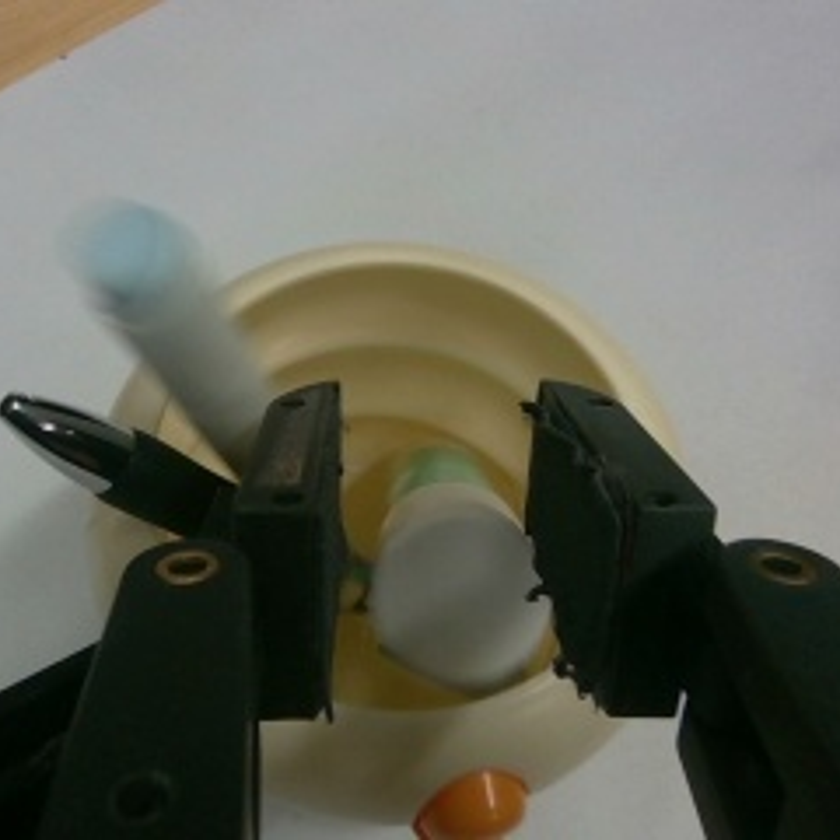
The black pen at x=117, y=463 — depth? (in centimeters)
approx. 10.3 cm
